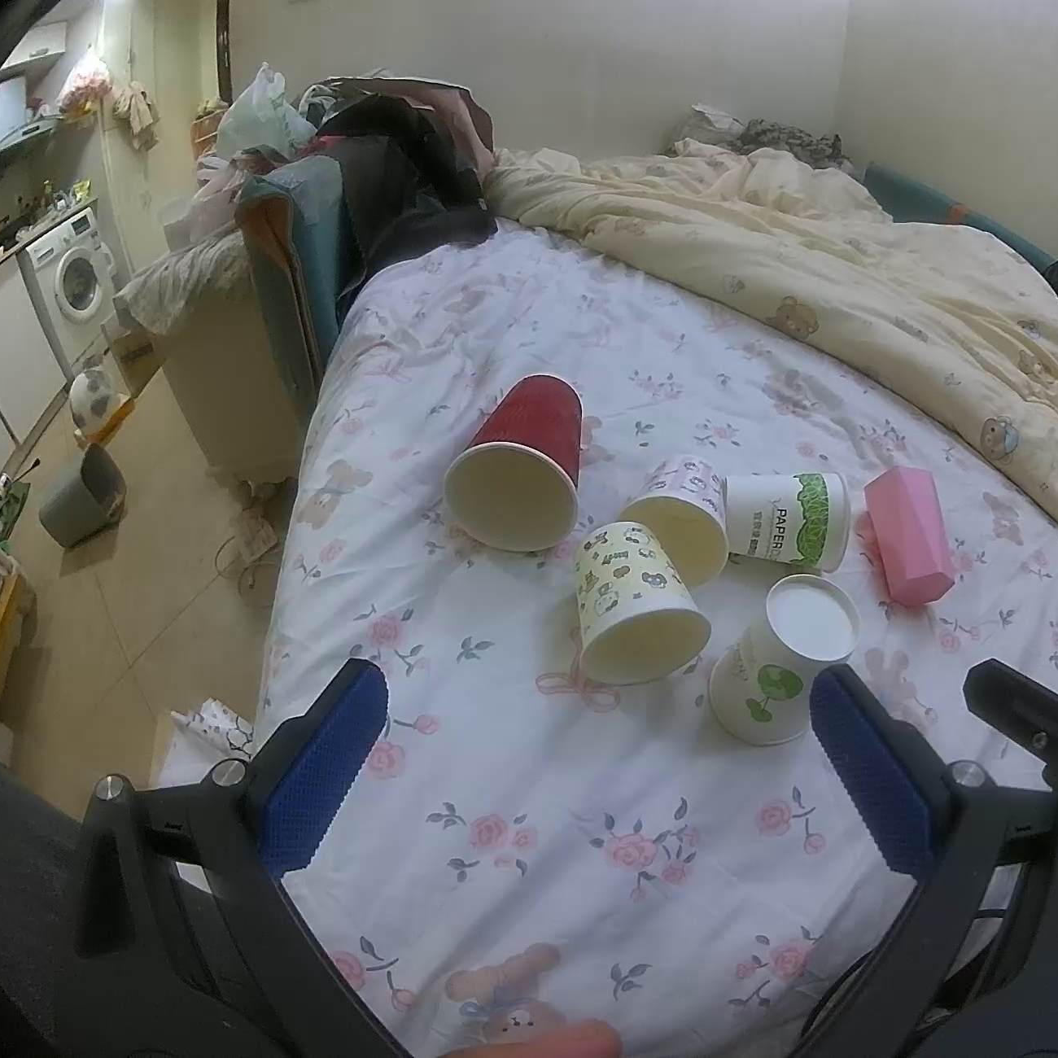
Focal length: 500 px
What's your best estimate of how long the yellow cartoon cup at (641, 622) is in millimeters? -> About 88 mm
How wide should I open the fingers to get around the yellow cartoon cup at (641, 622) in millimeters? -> About 59 mm
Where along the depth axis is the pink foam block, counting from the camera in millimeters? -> About 327 mm
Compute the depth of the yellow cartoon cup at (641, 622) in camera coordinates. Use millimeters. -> About 236 mm
